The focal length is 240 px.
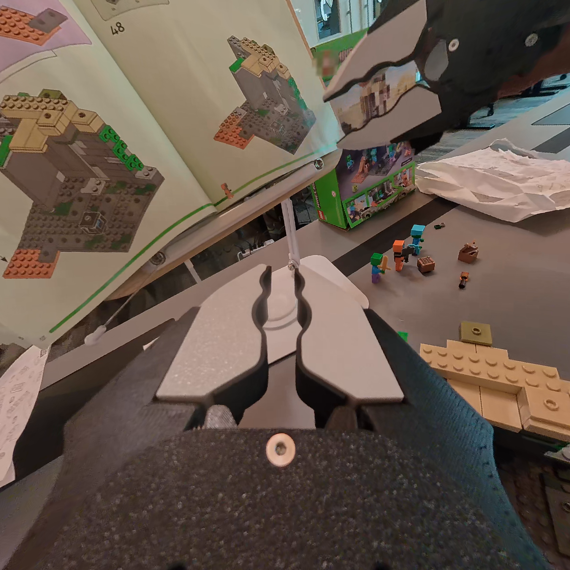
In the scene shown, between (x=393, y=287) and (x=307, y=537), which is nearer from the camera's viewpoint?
(x=307, y=537)

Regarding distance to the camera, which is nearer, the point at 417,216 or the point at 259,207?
the point at 259,207

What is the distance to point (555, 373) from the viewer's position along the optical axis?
4.98 inches

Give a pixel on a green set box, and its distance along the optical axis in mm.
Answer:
[370,188], 442 mm

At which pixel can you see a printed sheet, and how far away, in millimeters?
(18, 401), 272 millimeters

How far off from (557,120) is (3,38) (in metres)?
0.993

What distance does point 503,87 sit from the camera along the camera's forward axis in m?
0.186

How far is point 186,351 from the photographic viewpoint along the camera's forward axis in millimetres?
75

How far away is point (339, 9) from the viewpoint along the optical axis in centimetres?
381.1

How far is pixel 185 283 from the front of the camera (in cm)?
185.2

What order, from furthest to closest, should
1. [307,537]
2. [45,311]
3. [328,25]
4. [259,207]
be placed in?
1. [328,25]
2. [259,207]
3. [45,311]
4. [307,537]

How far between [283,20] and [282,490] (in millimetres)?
369

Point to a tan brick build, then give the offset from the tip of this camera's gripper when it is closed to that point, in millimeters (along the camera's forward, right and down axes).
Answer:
[493, 373], offset (-9, 119, 59)

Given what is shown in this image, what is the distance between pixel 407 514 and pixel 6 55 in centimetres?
29.2

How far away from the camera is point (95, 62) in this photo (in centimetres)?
17.1

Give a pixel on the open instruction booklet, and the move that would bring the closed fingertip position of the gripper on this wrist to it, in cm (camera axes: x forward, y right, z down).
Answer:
(154, 123), offset (4.9, -10.4, -12.1)

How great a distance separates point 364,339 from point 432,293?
274 mm

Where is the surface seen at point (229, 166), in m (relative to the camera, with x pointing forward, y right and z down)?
(0.222, -0.052, -0.110)

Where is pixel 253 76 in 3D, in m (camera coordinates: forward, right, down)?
(0.228, -0.030, -0.198)

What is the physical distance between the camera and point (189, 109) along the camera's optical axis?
20.5cm

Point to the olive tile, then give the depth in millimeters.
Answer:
[475, 332], 161 millimeters

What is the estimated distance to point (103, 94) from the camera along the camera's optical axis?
0.173 metres
